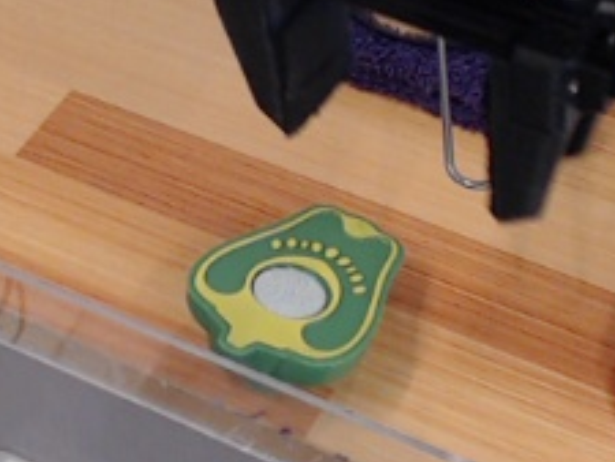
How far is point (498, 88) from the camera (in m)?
0.305
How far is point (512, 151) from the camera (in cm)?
31.5
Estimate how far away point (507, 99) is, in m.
0.306
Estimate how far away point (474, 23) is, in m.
0.312
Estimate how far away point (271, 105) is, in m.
0.353
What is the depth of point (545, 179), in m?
0.318
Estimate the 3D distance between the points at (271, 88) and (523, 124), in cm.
6.2
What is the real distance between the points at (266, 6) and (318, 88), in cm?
3.9
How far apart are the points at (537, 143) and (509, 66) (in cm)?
1.8
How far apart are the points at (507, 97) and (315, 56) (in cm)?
6.1
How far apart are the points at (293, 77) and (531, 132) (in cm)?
6.2
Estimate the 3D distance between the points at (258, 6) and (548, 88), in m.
0.064
